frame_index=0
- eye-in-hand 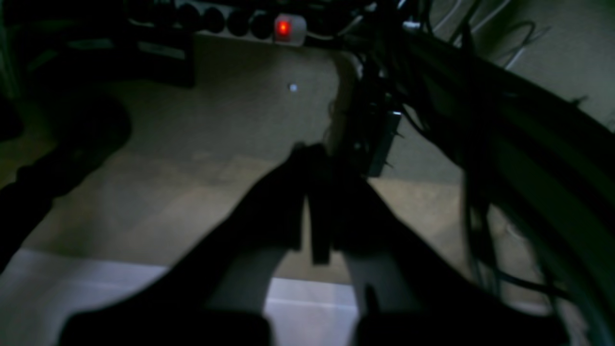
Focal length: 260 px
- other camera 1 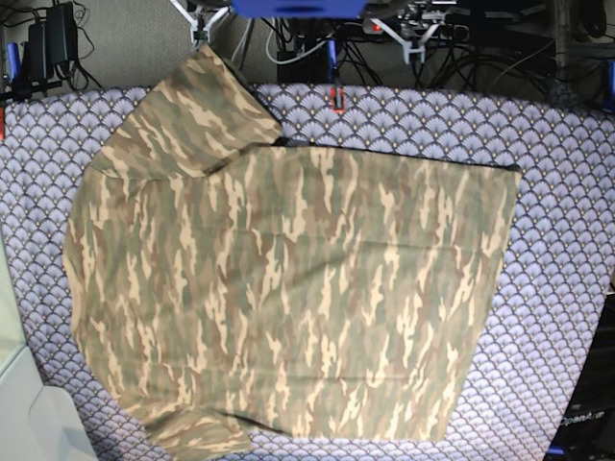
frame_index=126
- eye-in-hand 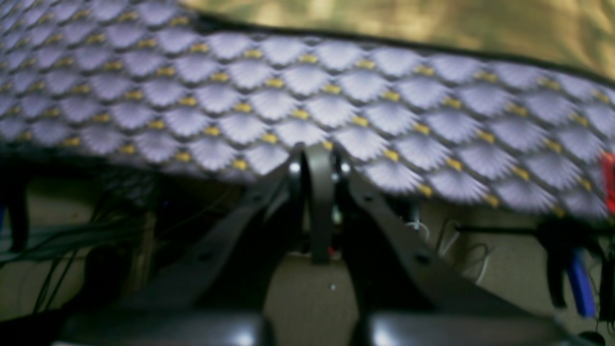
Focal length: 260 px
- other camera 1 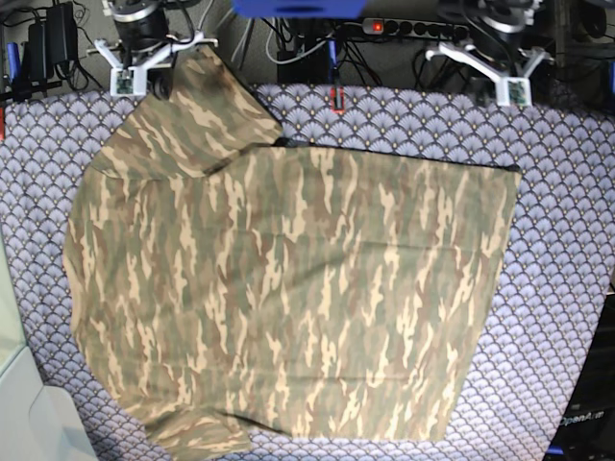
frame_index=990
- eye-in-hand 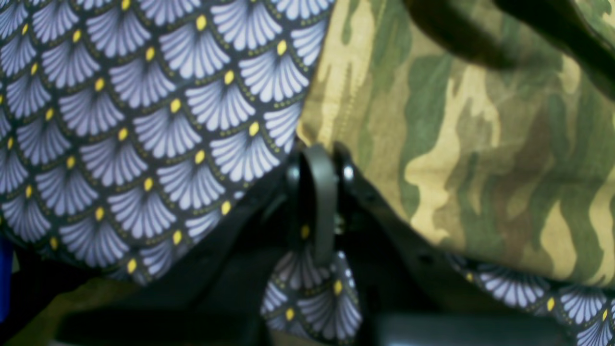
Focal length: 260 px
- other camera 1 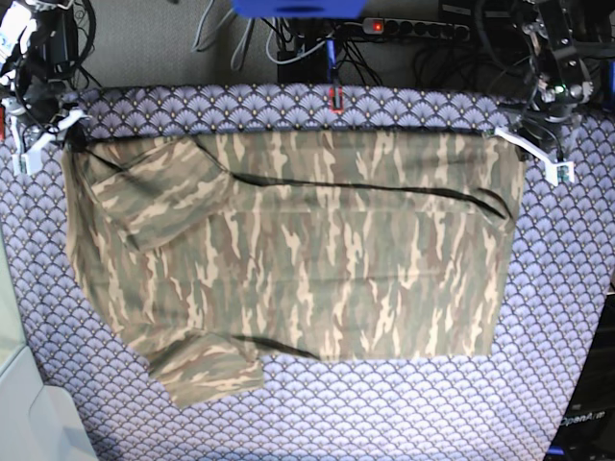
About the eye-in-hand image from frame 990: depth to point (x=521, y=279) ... 12 cm.
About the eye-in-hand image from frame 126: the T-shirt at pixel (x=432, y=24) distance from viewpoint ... 17 cm.
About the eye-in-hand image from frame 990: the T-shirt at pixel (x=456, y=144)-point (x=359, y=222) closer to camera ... Point (x=359, y=222).
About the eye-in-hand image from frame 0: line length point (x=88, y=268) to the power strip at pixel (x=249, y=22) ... 115 cm.
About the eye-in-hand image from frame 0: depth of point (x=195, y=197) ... 79 cm.
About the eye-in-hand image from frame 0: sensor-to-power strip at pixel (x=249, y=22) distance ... 43 cm.
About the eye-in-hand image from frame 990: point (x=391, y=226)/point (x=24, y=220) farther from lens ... Point (x=24, y=220).
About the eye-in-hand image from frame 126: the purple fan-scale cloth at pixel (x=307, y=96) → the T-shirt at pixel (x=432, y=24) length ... 10 cm.
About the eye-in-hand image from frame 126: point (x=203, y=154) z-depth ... 17 cm.
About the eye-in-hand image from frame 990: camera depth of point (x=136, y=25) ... 12 cm.
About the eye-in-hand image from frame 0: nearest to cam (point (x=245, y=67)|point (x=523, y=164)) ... Point (x=523, y=164).
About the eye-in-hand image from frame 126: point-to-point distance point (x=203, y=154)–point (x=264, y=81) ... 6 cm.
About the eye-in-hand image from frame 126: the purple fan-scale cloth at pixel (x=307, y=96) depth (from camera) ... 17 cm.
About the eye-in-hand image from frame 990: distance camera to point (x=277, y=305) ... 12 cm.
